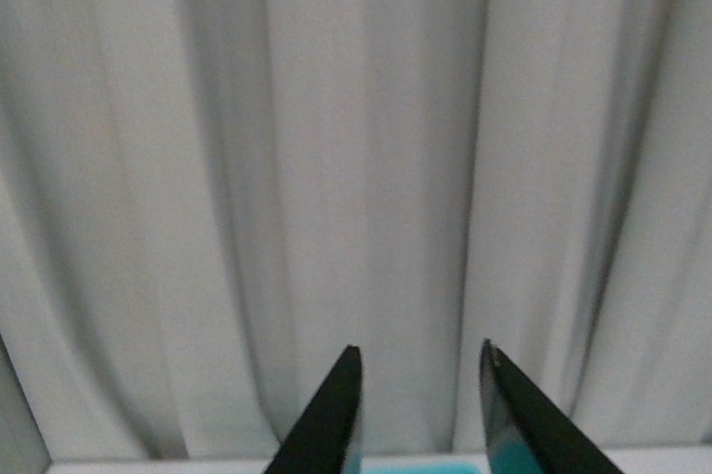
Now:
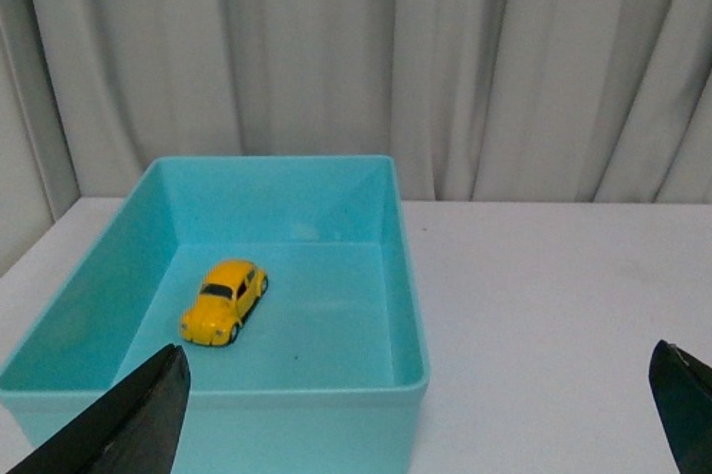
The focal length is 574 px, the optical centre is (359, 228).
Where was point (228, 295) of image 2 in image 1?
out of view
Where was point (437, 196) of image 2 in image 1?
hidden
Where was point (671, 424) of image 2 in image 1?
on the gripper
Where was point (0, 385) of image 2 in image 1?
out of view
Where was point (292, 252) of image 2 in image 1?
out of view
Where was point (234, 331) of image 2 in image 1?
out of view
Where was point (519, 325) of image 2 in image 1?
out of view
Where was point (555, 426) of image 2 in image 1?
out of view
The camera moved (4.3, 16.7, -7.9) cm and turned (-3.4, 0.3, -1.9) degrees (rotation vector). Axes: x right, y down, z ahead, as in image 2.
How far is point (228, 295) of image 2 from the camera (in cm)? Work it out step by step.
Same point in image 1: out of view, so can't triangulate
Depth ~ 46.2 cm
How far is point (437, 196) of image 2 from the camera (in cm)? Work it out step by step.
Same point in image 1: hidden, so can't triangulate
Depth ~ 63.4 cm
